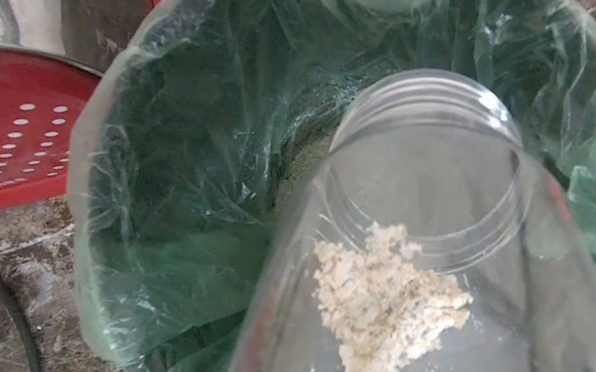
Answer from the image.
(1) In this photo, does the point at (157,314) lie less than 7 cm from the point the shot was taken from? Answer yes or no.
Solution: No.
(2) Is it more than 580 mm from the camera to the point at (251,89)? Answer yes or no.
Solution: No.
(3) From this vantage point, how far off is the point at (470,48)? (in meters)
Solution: About 0.197 m from the camera.
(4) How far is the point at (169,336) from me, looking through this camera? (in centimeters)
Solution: About 16.9 cm from the camera.
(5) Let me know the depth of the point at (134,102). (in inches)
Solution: Maybe 6.8 in.
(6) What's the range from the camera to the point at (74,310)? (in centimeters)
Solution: The depth is 42.6 cm.
